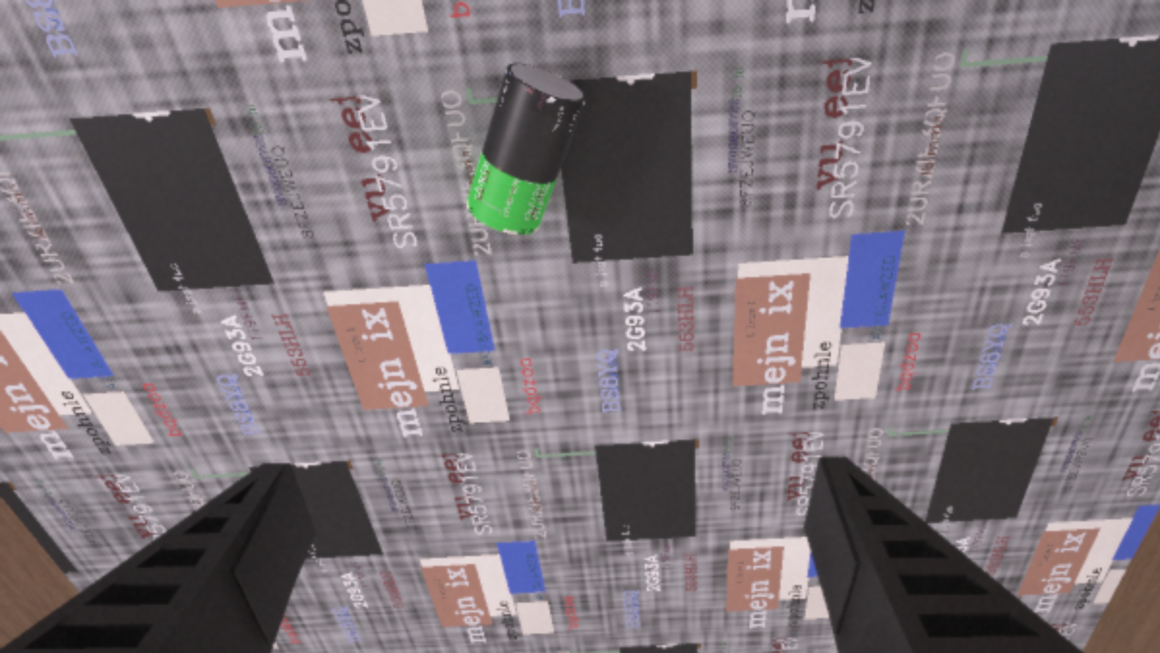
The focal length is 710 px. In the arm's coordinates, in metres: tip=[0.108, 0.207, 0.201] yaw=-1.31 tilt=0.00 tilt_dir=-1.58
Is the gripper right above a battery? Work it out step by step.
Battery: at (523, 148)
Going straight down, the gripper lands at: (587, 114)
Gap right in the picture ≈ -0.025 m
Gap up in the picture ≈ -0.003 m
Picture right, in the arm's axes = (cos(yaw), sin(yaw)) = (cos(-1.31), sin(-1.31)) = (0.258, -0.966)
Picture up, in the arm's axes = (-sin(yaw), cos(yaw)) = (0.966, 0.258)
Move = gap right · picture right + gap up · picture up = -0.025 · (0.258, -0.966) + (-0.003) · (0.966, 0.258) = (-0.009, 0.023) m
New position = tip + move = (0.108, 0.207) + (-0.009, 0.023) = (0.099, 0.230) m
Distance to move = √((-0.009)² + 0.023²) = 0.025 m
Lined up (within 0.02 m)? 0.025 ≥ 0.02, so no
